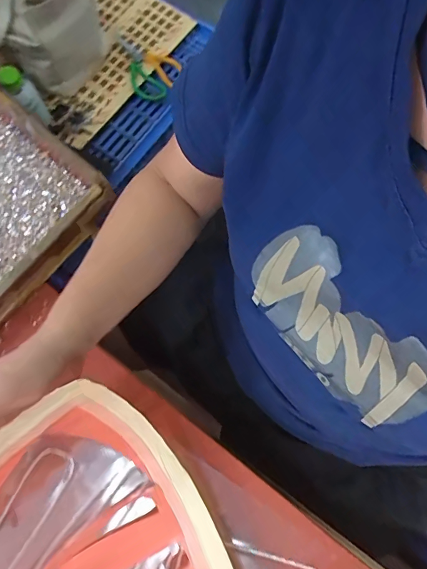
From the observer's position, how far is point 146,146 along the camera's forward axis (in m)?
0.821

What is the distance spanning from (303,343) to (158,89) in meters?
0.713

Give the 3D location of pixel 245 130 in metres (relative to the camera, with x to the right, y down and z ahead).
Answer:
(0.022, -0.107, 0.281)

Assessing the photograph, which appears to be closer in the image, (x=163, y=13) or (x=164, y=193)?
(x=164, y=193)

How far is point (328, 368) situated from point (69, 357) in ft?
0.664

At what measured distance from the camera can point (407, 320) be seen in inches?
9.17

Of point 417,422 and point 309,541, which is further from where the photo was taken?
point 309,541

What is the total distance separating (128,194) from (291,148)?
0.631ft

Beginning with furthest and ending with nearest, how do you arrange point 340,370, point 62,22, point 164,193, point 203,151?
1. point 62,22
2. point 164,193
3. point 203,151
4. point 340,370

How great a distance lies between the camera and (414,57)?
0.636 feet

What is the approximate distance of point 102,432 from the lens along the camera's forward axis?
0.338 m

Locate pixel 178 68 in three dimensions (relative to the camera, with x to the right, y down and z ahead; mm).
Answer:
(-76, -464, 862)

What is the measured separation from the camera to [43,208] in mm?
443

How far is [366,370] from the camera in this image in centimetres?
28.1

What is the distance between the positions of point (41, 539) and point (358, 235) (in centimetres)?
39.1

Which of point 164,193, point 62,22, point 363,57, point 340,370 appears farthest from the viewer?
point 62,22

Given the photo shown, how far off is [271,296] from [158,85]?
2.263 ft

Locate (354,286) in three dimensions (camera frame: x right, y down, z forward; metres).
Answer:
(0.089, 0.001, 0.254)

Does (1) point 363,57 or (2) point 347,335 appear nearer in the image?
(1) point 363,57

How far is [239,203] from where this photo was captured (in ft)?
1.016

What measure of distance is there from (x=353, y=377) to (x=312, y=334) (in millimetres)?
42

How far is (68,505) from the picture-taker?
1.298 ft

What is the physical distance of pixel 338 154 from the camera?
240 millimetres
